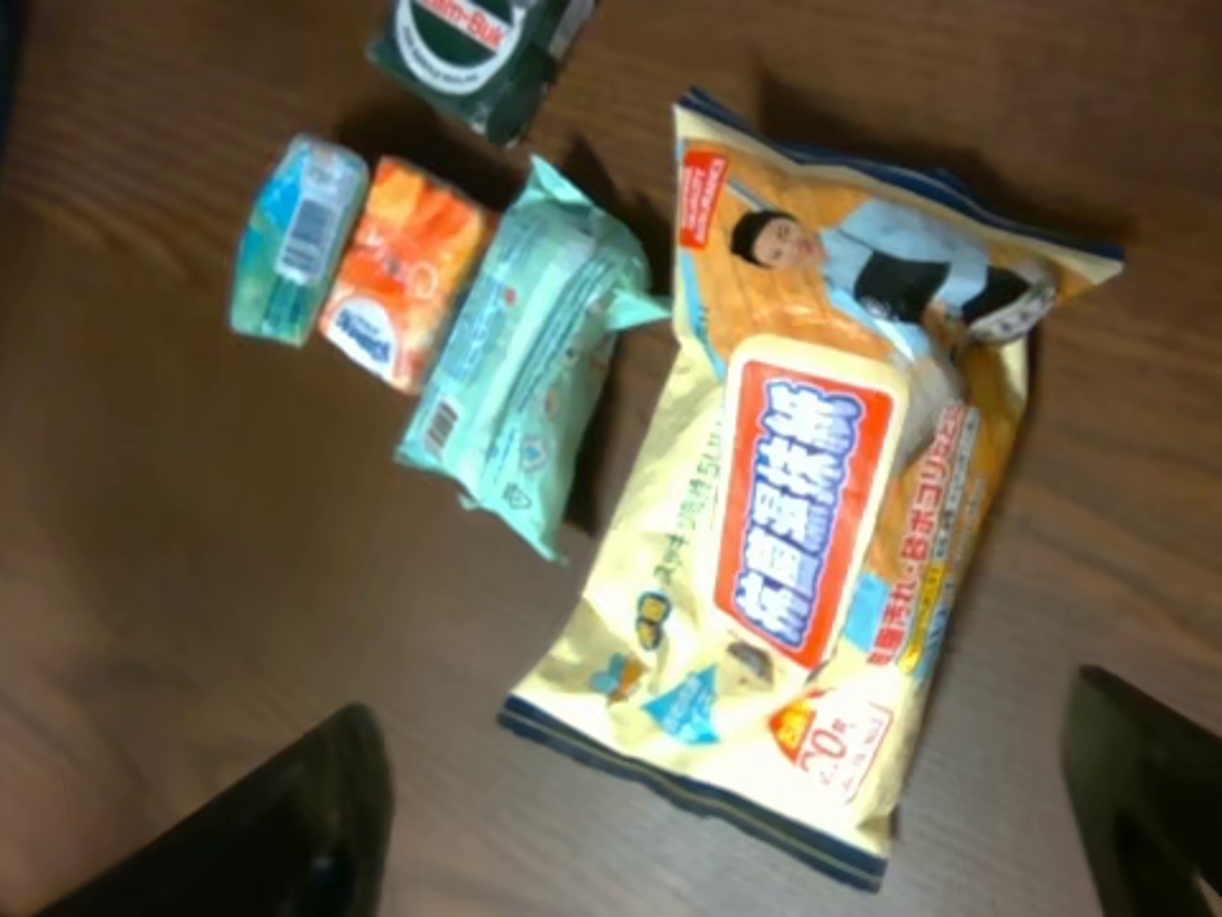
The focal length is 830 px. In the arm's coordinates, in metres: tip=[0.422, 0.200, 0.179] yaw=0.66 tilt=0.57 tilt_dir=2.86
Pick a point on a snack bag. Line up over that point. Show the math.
Snack bag: at (729, 683)
Going straight down, the gripper lands at: (884, 592)
Error right in the image ≈ -0.049 m
Error up in the image ≈ -0.032 m
Image right, in the arm's axes = (cos(yaw), sin(yaw)) = (cos(0.66), sin(0.66)) = (0.790, 0.613)
Image up, in the arm's axes = (-sin(yaw), cos(yaw)) = (-0.613, 0.790)
Move = error right × image right + error up × image up = -0.049 × (0.790, 0.613) + (-0.032) × (-0.613, 0.790) = (-0.019, -0.055) m
Goal = tip + move = (0.422, 0.200) + (-0.019, -0.055) = (0.403, 0.145) m
Length of the move = √((-0.019)² + (-0.055)²) = 0.058 m
Lined up before moving (within 0.02 m)? 0.058 ≥ 0.02, so no
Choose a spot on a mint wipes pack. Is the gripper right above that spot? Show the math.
Mint wipes pack: at (474, 52)
Going straight down, the gripper lands at: (884, 592)
Error right in the image ≈ -0.146 m
Error up in the image ≈ 0.182 m
Image right, in the arm's axes = (cos(yaw), sin(yaw)) = (cos(0.66), sin(0.66)) = (0.790, 0.613)
Image up, in the arm's axes = (-sin(yaw), cos(yaw)) = (-0.613, 0.790)
Move = error right × image right + error up × image up = -0.146 × (0.790, 0.613) + 0.182 × (-0.613, 0.790) = (-0.227, 0.054) m
Goal = tip + move = (0.422, 0.200) + (-0.227, 0.054) = (0.195, 0.254) m
Length of the move = √((-0.227)² + 0.054²) = 0.233 m
Lined up (within 0.02 m)? 0.233 ≥ 0.02, so no
